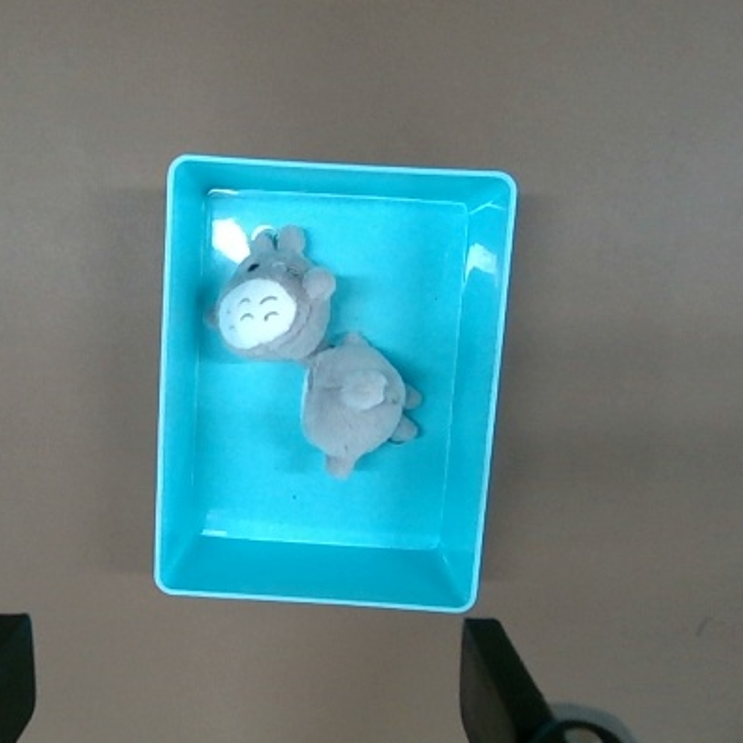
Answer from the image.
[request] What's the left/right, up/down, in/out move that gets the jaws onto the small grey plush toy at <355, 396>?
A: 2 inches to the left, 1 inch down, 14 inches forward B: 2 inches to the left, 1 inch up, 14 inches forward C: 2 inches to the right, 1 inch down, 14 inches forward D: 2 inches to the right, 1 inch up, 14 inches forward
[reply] D
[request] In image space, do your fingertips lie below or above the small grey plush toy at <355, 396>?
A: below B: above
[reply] A
